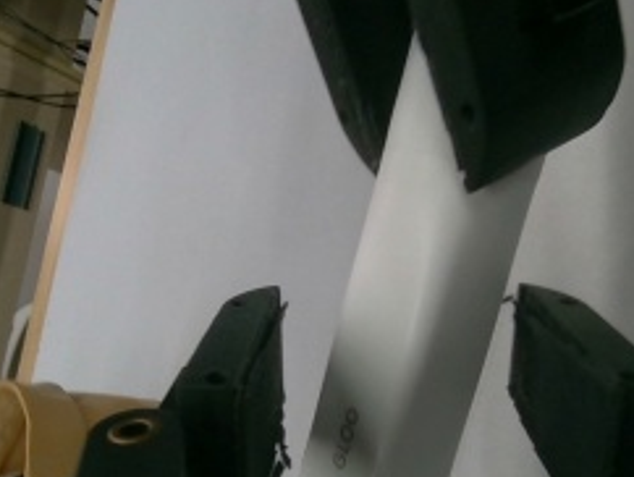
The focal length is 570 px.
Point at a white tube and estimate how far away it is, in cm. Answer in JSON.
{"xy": [438, 245], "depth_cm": 8.0}
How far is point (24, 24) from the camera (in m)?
1.242
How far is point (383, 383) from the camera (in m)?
0.086
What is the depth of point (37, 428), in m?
0.177
